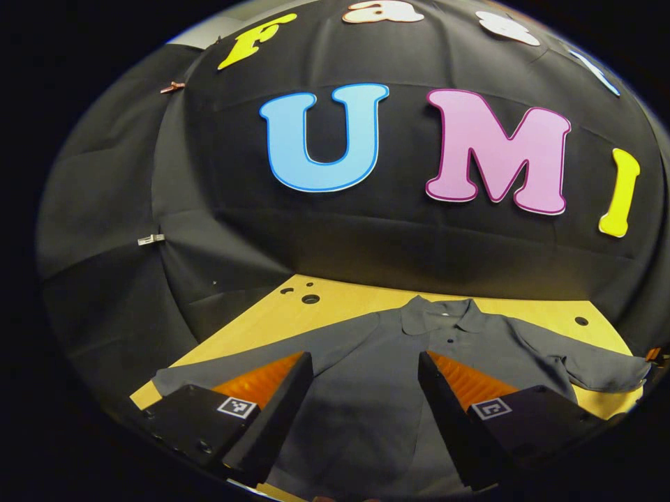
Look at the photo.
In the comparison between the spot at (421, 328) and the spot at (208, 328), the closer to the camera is the spot at (421, 328).
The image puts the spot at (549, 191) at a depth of 0.304 m.
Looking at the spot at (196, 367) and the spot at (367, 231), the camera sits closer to the spot at (196, 367).
